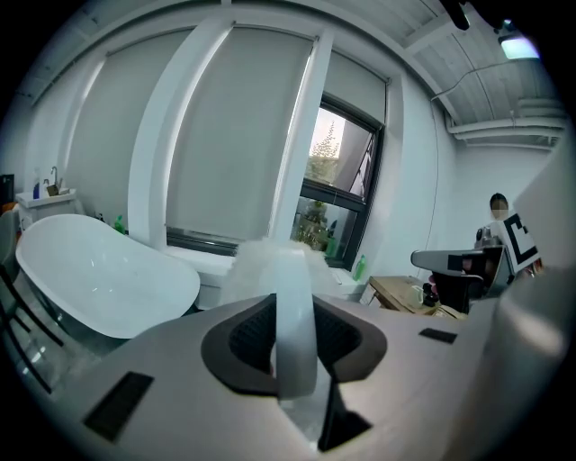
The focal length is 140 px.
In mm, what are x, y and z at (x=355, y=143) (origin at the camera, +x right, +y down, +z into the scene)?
(640, -826, 1110)

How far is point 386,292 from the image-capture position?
2.466 feet

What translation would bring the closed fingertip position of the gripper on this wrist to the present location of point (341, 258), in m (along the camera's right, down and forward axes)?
(0.546, 0.261, 1.245)

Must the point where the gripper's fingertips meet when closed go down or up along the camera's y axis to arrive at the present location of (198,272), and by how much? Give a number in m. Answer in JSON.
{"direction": "down", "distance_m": 0.216}

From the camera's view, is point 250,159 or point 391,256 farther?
point 391,256

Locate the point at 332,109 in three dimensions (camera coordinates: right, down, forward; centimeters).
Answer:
(37.9, -103.5, 91.9)

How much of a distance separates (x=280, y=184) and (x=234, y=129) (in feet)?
1.586

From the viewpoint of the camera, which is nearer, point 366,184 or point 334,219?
point 366,184

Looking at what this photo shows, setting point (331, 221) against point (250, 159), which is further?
point (331, 221)

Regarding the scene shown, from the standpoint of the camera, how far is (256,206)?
2.888 ft

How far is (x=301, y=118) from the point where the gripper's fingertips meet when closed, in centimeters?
87.1

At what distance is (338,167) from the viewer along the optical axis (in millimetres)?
1133

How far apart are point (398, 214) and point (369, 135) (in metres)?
0.835

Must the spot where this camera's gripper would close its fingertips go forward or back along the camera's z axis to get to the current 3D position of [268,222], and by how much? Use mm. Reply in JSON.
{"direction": "forward", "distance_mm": 811}

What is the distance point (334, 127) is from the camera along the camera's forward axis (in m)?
1.007

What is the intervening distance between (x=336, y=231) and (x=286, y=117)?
3.714 feet

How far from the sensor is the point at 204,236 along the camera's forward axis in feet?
3.400

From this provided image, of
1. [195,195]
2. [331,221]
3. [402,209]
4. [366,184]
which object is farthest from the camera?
[331,221]

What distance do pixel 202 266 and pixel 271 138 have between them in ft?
3.154

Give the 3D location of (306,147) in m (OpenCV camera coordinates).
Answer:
(0.097, -0.450, 0.678)

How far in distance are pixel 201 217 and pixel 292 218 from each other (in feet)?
2.029

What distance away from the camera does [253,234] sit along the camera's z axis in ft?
3.014

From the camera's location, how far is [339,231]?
4.663 feet

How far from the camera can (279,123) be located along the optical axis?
77.3cm

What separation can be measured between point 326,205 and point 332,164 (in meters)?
0.388

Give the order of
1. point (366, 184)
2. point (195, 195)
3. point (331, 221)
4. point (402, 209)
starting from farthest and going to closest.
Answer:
point (331, 221) → point (366, 184) → point (402, 209) → point (195, 195)

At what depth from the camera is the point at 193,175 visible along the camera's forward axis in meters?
0.751
